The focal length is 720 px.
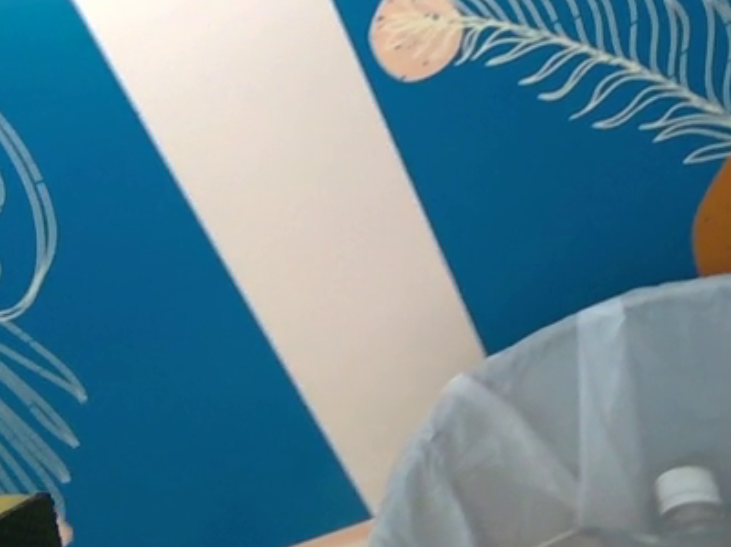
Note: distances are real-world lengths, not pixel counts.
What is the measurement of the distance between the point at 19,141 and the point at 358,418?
0.885 feet

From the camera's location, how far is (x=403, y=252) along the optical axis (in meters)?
0.439

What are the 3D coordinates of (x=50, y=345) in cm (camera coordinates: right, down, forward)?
(-20.1, 4.6, 46.6)

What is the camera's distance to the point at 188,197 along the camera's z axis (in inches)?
16.69

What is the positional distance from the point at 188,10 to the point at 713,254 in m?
0.342

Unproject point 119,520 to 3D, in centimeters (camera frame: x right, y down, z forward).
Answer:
(-18.0, 18.1, 52.9)

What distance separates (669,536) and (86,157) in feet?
1.280

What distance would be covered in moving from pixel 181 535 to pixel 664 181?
1.373 feet

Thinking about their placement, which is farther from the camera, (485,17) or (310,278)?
(310,278)

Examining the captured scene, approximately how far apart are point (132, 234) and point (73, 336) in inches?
3.32

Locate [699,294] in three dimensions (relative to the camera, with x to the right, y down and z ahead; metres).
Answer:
(0.167, 0.010, 0.349)

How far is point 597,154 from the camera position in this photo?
0.413 meters

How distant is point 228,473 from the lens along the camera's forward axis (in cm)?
51.1

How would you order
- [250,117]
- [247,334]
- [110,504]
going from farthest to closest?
[110,504] → [247,334] → [250,117]

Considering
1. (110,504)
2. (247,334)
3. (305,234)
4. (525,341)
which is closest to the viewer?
(525,341)

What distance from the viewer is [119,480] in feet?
1.683

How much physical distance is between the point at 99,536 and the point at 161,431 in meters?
0.112

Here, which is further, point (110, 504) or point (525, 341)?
point (110, 504)

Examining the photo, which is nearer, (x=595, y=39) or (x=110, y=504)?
(x=595, y=39)

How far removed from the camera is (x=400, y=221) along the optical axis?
430mm

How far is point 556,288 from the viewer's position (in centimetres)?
45.0

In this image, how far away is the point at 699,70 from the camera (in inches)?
15.47

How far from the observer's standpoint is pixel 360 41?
1.270 feet
